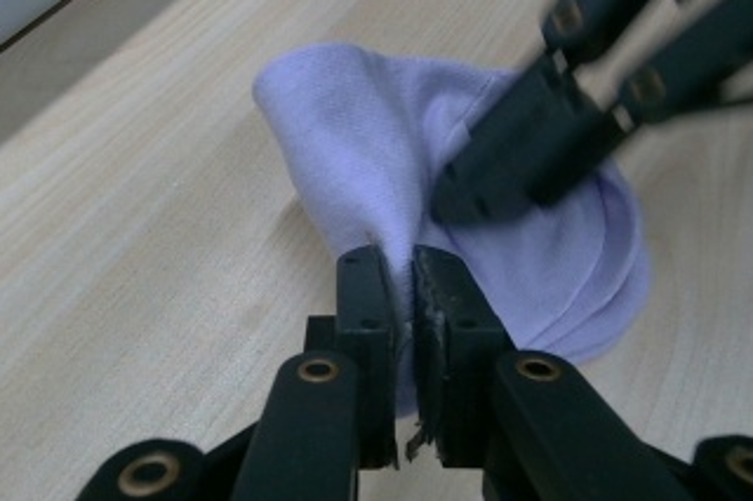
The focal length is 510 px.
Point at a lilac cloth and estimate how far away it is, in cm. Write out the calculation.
Pixel: (563, 262)
Edges: (299, 48), (613, 339)
Apparent span = sqrt((613 - 299)^2 + (339 - 48)^2) = 428 px
Real span ≈ 10.0 cm
Depth = focal length * real span / apparent span = 510 * 10.0 / 428 = 11.9 cm
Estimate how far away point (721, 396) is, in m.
0.132
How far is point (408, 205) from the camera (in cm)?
10.3
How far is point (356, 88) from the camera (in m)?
0.106
